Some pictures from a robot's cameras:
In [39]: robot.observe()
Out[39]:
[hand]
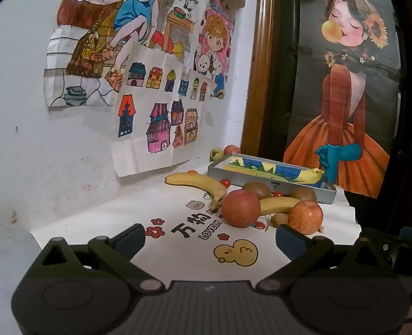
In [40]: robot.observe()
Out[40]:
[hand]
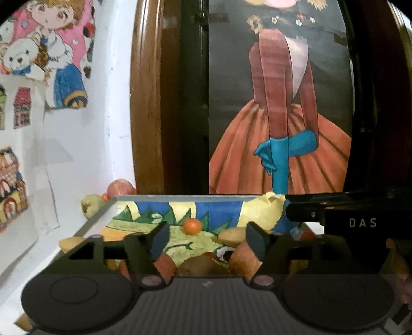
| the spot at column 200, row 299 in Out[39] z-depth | 5 cm |
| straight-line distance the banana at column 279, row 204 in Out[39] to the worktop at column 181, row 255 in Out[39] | 24 cm |
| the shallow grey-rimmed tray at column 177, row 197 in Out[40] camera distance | 39 cm |
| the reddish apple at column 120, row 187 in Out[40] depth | 40 cm |
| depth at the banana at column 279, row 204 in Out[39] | 39 cm |
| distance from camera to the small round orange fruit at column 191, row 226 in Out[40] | 31 cm |
